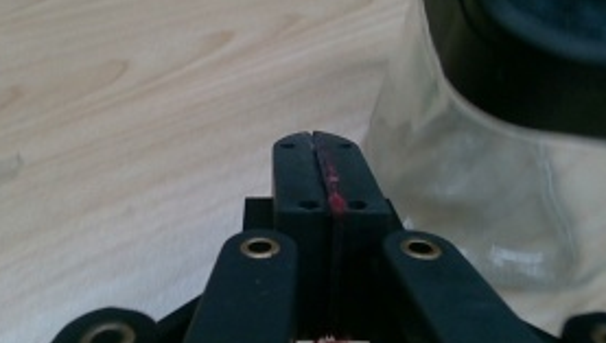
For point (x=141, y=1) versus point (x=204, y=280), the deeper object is point (x=141, y=1).
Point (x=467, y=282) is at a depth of 7 centimetres.
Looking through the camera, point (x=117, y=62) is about 19 centimetres away.
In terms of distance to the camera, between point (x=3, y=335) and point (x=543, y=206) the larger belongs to point (x=543, y=206).
